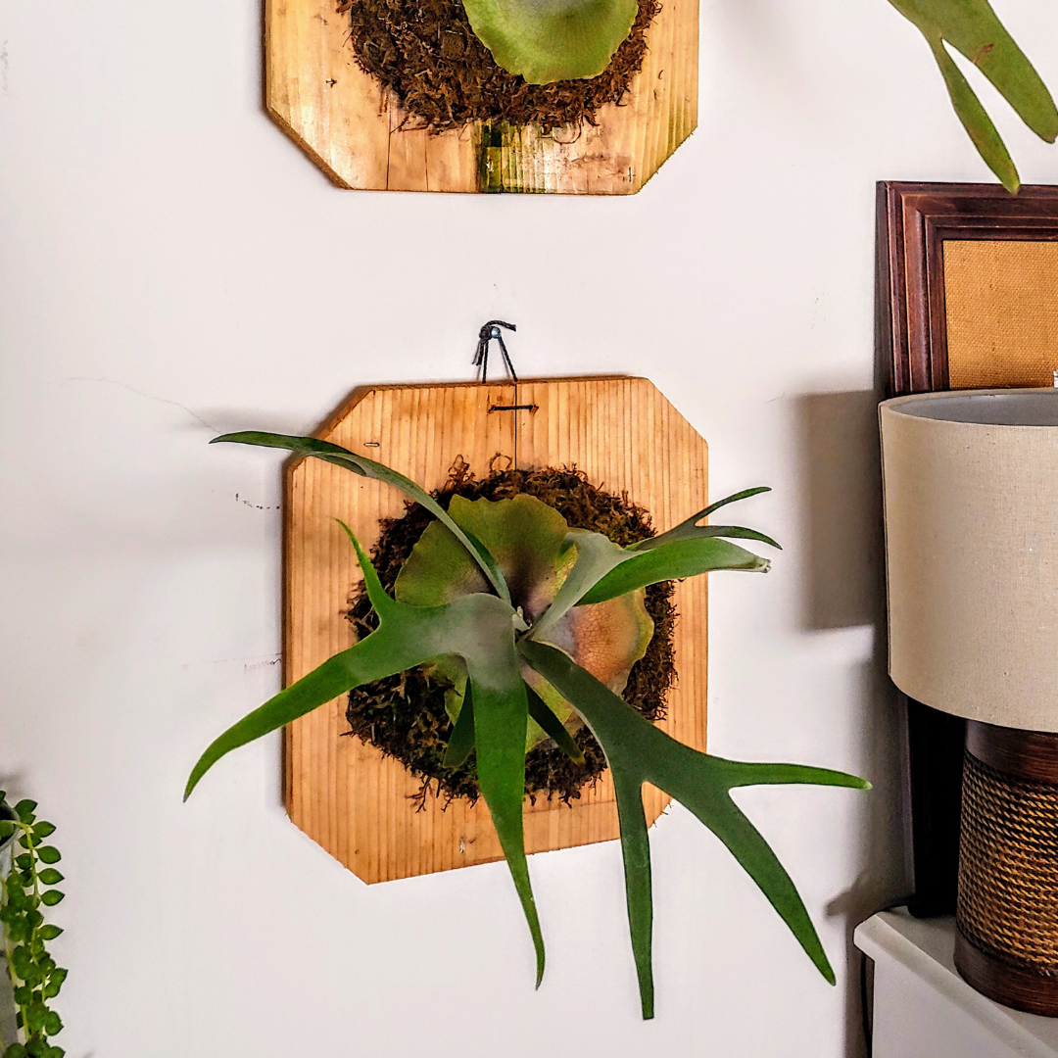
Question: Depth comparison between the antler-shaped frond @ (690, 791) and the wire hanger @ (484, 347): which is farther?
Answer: wire hanger

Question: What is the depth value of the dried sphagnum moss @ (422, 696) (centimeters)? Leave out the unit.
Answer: 102

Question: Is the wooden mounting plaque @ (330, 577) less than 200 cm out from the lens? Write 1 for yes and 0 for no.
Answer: 1

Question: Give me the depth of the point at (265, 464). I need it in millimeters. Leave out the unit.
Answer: 1004

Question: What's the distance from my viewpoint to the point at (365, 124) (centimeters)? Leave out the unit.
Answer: 98

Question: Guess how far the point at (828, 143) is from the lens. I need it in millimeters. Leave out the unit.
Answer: 1110

